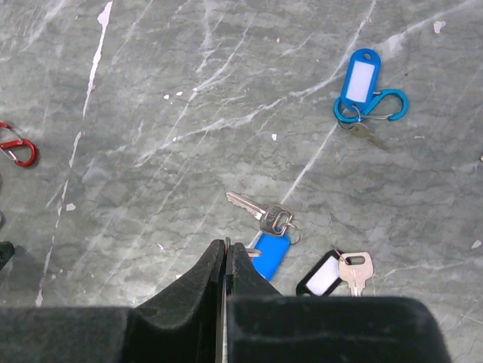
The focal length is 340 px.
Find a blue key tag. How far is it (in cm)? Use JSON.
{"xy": [363, 67], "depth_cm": 24.5}
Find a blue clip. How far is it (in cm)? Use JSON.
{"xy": [389, 92], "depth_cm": 24.4}
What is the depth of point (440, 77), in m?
0.244
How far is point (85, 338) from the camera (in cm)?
3.7
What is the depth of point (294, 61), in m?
0.261
